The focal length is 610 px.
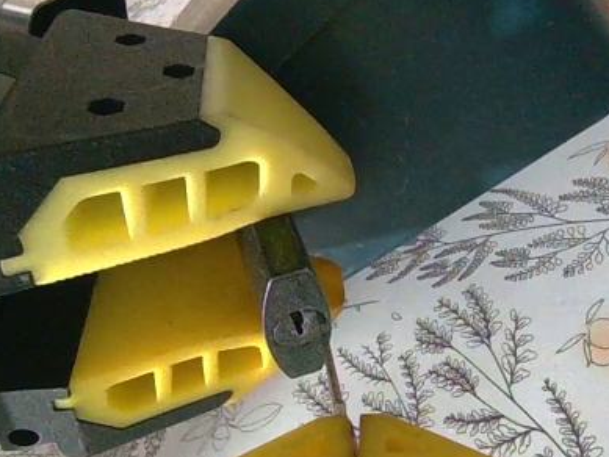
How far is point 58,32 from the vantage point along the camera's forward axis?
0.123m

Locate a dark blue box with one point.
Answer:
[451, 30]

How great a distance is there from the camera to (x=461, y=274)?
0.199m

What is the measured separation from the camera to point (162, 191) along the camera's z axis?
0.352ft

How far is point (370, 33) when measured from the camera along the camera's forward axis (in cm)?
12.1

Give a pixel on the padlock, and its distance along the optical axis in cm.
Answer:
(295,312), 11.6 cm

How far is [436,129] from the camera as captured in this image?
0.447ft

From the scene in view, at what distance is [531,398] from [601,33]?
3.80 inches

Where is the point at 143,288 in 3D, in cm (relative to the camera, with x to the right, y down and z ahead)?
(-3.5, 1.3, 13.8)

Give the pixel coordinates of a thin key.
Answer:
[332, 392]

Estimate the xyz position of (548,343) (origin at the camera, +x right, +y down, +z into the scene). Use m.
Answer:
(0.069, 0.033, 0.168)

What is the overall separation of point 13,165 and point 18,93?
19mm

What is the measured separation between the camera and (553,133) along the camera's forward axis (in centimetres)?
13.5

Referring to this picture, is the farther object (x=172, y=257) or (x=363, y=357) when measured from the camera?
(x=363, y=357)

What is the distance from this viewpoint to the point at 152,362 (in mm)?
125

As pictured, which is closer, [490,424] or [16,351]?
[16,351]

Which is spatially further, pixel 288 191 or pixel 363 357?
pixel 363 357

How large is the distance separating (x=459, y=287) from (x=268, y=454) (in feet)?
0.427

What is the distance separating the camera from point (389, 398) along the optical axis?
0.193 m
